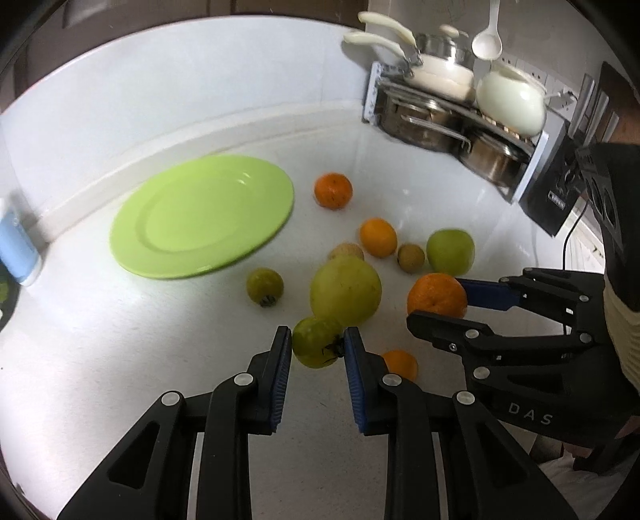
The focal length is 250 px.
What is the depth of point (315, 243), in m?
0.24
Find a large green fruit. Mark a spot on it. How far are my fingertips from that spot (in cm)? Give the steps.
Where the fingertips would meet: at (316, 336), depth ~ 13.1 cm
Large green fruit: at (345, 287), depth ~ 15.2 cm
Ahead = object depth - fingertip depth = 15.2 - 13.1 = 2.1 cm
Right of the fingertips ~ 1.8 cm
Down from the fingertips ~ -2.5 cm
Total distance = sqrt(ahead**2 + right**2 + down**2) = sqrt(2.1**2 + 1.8**2 + (-2.5)**2) = 3.7 cm
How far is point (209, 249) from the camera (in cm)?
20.7
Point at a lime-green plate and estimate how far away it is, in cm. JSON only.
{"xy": [205, 212], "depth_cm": 24.8}
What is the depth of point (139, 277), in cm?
19.2
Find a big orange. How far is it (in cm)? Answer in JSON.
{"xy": [439, 293], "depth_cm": 13.6}
